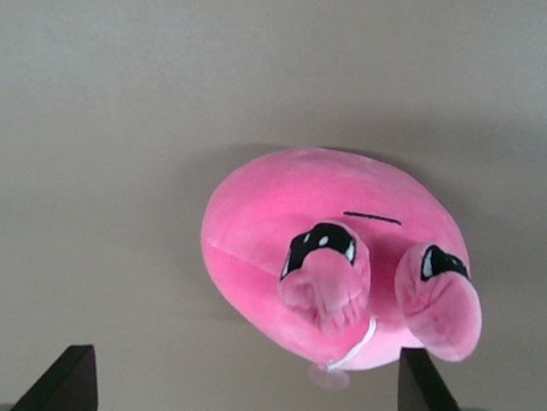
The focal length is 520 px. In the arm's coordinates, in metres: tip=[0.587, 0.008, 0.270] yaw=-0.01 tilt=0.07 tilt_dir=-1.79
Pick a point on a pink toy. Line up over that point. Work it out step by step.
Pink toy: pixel (330, 247)
Spot straight below the gripper: (265, 249)
Gap right in the picture ≈ 0.035 m
Gap up in the picture ≈ 0.014 m
Picture right, in the arm's axes = (cos(yaw), sin(yaw)) = (cos(-0.01), sin(-0.01)) = (1.000, -0.010)
Picture up, in the arm's axes = (-sin(yaw), cos(yaw)) = (0.010, 1.000)
Move = gap right * picture right + gap up * picture up = 0.035 * (1.000, -0.010) + 0.014 * (0.010, 1.000) = (0.035, 0.014) m
New position = tip + move = (0.587, 0.008) + (0.035, 0.014) = (0.622, 0.022) m
Distance to move = sqrt(0.035^2 + 0.014^2) = 0.038 m
Lined up before moving (within 0.02 m)? 0.038 >= 0.02, so no
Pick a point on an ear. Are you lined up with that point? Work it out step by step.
Ear: pixel (436, 293)
Spot straight below the gripper: (265, 249)
Gap right in the picture ≈ 0.087 m
Gap up in the picture ≈ -0.009 m
Picture right, in the arm's axes = (cos(yaw), sin(yaw)) = (cos(-0.01), sin(-0.01)) = (1.000, -0.010)
Picture up, in the arm's axes = (-sin(yaw), cos(yaw)) = (0.010, 1.000)
Move = gap right * picture right + gap up * picture up = 0.087 * (1.000, -0.010) + (-0.009) * (0.010, 1.000) = (0.087, -0.010) m
New position = tip + move = (0.587, 0.008) + (0.087, -0.010) = (0.674, -0.002) m
Distance to move = sqrt(0.087^2 + (-0.010)^2) = 0.088 m
Lined up (within 0.02 m)? 0.088 >= 0.02, so no
